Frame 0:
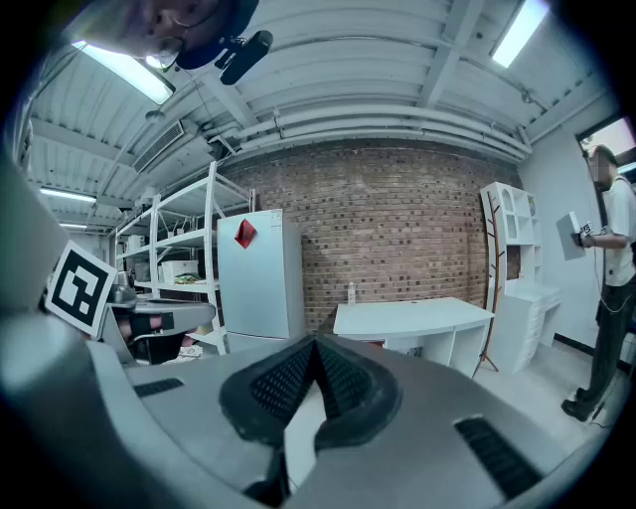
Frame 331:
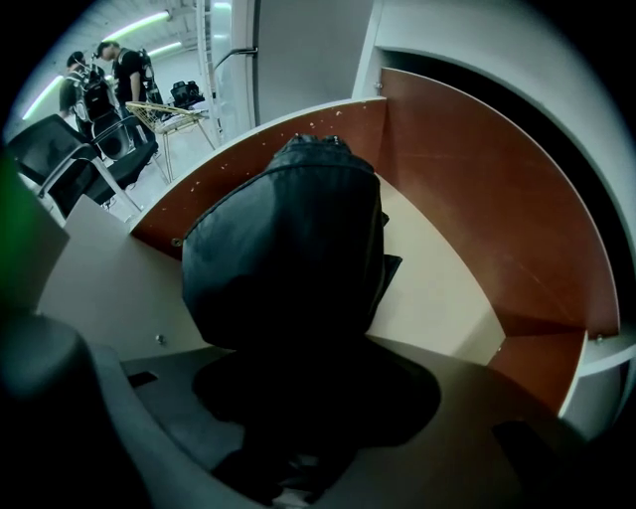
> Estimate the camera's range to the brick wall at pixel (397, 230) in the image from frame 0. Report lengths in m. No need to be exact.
Around 1.3 m.
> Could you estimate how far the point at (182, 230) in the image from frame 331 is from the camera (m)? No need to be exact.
Around 0.1 m.
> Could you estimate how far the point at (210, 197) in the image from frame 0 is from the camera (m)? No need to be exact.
Around 0.9 m.
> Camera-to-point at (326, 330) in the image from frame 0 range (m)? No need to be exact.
Around 1.4 m.
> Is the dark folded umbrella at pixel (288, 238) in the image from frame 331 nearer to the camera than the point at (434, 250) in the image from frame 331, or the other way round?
The dark folded umbrella at pixel (288, 238) in the image from frame 331.
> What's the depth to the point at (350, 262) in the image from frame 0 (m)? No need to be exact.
Around 1.4 m.
